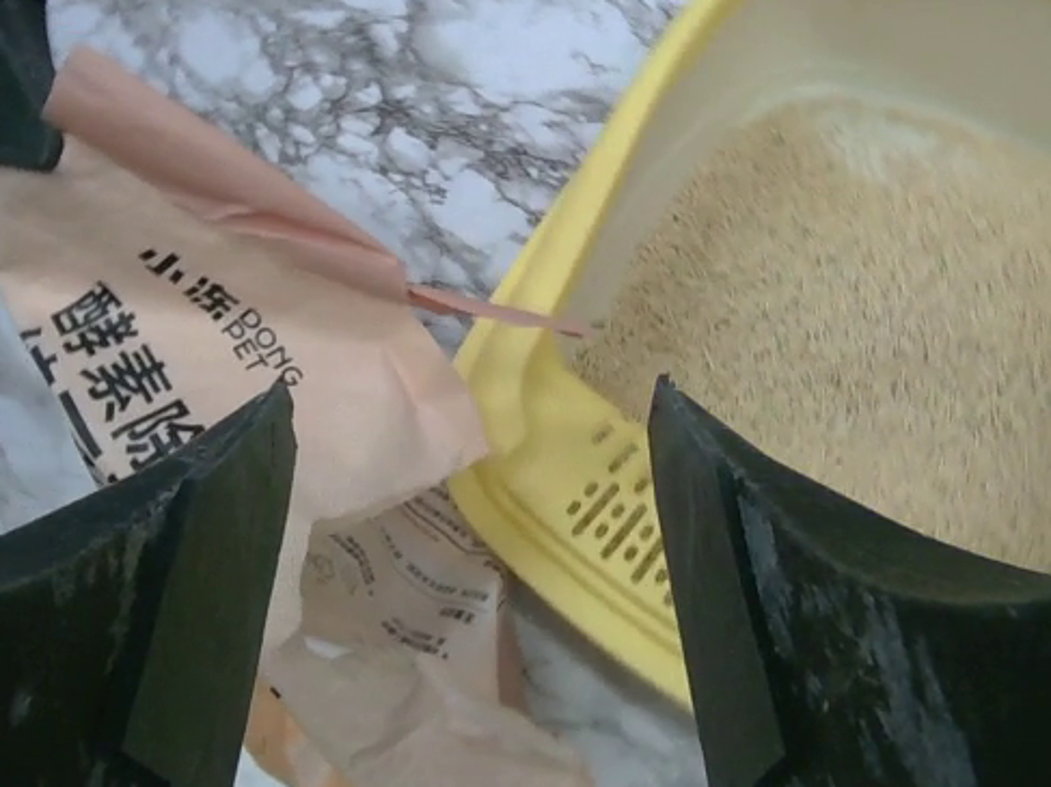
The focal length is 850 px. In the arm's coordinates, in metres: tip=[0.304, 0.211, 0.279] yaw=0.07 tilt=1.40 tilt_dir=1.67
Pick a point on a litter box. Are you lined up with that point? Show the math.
Litter box: at (1011, 7)
Going straight down, the gripper lands at: (568, 605)
Offset right in the image ≈ 0.227 m
Offset up in the image ≈ 0.268 m
Image right, in the arm's axes = (cos(yaw), sin(yaw)) = (cos(0.07), sin(0.07)) = (0.998, 0.070)
Image up, in the arm's axes = (-sin(yaw), cos(yaw)) = (-0.070, 0.998)
Move = offset right × image right + offset up × image up = 0.227 × (0.998, 0.070) + 0.268 × (-0.070, 0.998) = (0.208, 0.283) m
Goal = tip + move = (0.304, 0.211) + (0.208, 0.283) = (0.512, 0.494) m
Length of the move = √(0.208² + 0.283²) = 0.351 m
Lined up (within 0.02 m)? 0.351 ≥ 0.02, so no
